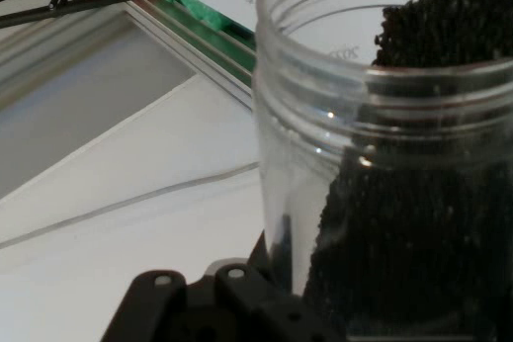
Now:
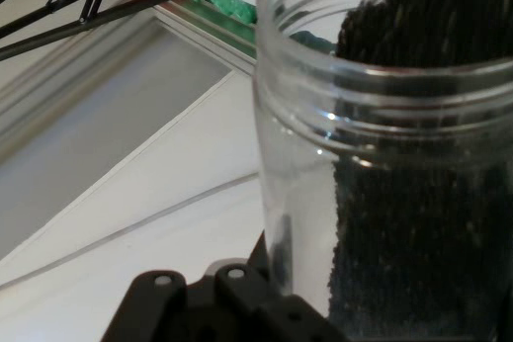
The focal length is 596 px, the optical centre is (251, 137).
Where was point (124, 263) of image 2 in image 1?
[65, 253]
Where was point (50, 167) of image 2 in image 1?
[1, 149]
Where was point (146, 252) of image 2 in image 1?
[90, 244]
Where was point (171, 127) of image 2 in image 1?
[129, 122]
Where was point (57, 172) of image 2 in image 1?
[8, 155]
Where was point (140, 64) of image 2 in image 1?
[106, 57]
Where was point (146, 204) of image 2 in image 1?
[95, 196]
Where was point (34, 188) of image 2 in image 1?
out of view
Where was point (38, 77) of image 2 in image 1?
out of view
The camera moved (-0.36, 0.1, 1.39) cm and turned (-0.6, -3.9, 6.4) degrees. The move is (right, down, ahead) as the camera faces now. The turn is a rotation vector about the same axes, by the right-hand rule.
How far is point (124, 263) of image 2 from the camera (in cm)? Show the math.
Same point in image 1: (65, 253)
Lens distortion: small
With the camera's turn undone = (65, 253) rotated by (0.6, 3.9, -6.4) degrees = (122, 262)
Disparity in x = 122 − 124 = -2 px, too small to triangulate
Depth by eye ≈ 74.0 cm
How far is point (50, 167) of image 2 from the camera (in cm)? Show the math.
Same point in image 1: (1, 149)
Lens distortion: small
With the camera's turn undone = (1, 149) rotated by (0.6, 3.9, -6.4) degrees = (50, 167)
Disparity in x = 50 − 50 = 0 px, too small to triangulate
Depth by eye ≈ 93.3 cm
